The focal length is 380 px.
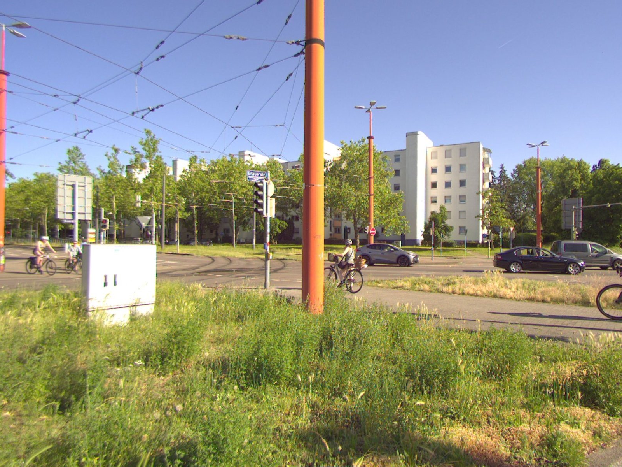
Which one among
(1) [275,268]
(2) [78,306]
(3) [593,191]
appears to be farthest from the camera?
(3) [593,191]

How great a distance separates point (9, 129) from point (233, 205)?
1818 inches

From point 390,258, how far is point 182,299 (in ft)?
65.5

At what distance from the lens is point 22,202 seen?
7153 centimetres

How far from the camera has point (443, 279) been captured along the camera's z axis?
13169 mm

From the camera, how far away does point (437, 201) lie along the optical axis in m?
71.3

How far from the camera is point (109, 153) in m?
51.9

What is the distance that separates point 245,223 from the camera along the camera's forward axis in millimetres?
75975

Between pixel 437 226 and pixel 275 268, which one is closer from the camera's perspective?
pixel 275 268

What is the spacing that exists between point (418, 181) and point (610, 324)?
65.5 m

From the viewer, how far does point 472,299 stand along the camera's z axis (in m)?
9.82

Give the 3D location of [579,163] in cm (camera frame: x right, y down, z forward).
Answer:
(5267, -1311, 7194)

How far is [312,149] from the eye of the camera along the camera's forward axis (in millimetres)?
7661

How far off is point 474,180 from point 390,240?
18.9 m

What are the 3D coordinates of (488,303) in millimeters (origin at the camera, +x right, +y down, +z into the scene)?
(4353, 1645, 9104)

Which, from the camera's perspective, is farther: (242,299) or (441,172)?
(441,172)

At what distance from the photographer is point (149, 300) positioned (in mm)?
9022

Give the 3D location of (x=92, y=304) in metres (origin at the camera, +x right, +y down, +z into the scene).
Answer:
(-3.67, 1.16, 6.69)

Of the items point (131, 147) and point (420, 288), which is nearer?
point (420, 288)

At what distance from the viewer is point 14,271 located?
1937 centimetres

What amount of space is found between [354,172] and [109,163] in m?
32.4

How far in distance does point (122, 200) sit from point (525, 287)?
74.9 metres

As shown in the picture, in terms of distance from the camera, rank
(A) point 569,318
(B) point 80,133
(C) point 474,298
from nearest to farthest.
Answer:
1. (A) point 569,318
2. (C) point 474,298
3. (B) point 80,133
